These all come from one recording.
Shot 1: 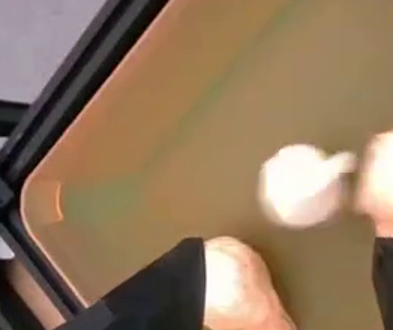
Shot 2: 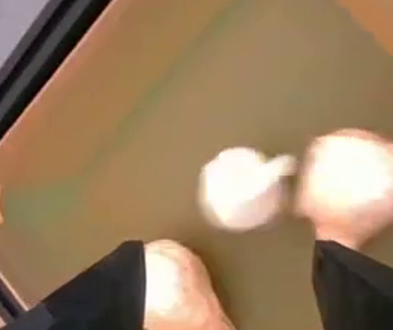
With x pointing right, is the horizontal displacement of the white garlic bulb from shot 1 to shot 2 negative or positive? negative
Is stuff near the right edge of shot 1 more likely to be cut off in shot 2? no
